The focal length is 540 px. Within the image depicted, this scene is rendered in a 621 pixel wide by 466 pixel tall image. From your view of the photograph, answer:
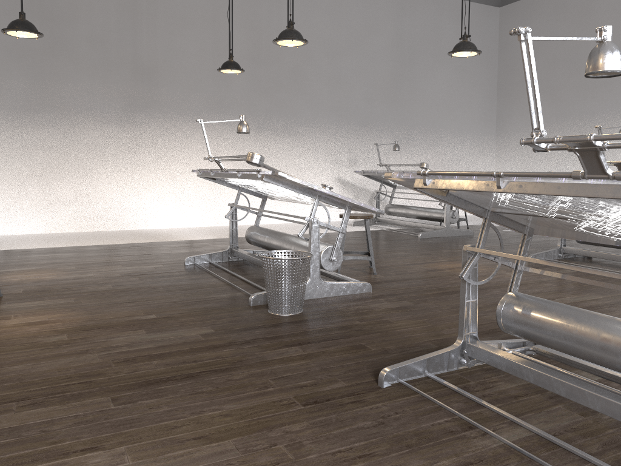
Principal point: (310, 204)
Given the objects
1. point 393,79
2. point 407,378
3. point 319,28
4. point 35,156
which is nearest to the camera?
point 407,378

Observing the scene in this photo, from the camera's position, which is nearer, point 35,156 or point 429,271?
point 429,271

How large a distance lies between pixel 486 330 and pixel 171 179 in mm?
6213

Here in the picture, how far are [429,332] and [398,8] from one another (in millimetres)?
8358

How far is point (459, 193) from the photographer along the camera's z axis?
226cm

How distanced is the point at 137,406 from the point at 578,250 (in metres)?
4.82

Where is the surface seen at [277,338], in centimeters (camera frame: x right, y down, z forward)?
(-18, 73, 293)

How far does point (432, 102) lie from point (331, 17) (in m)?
2.67

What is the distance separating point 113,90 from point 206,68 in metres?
1.47

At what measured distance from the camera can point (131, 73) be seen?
7971 mm

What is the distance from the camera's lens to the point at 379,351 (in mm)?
2735

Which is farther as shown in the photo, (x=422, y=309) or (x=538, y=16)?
(x=538, y=16)

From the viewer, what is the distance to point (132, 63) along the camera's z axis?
7964 mm

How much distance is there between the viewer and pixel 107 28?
777 cm

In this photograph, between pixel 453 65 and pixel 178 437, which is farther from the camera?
pixel 453 65

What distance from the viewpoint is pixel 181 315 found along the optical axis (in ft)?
11.1

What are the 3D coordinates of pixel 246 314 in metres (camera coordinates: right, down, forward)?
(-0.41, 0.70, 3.42)

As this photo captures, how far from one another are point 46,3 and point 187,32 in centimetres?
196

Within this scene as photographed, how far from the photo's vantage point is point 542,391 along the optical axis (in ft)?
7.42

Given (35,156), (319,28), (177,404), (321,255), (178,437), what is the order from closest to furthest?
(178,437) < (177,404) < (321,255) < (35,156) < (319,28)

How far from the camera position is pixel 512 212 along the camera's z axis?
2.32m

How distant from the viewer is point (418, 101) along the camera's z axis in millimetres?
10459

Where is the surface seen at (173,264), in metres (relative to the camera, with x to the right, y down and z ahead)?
(-1.32, 0.57, 5.19)
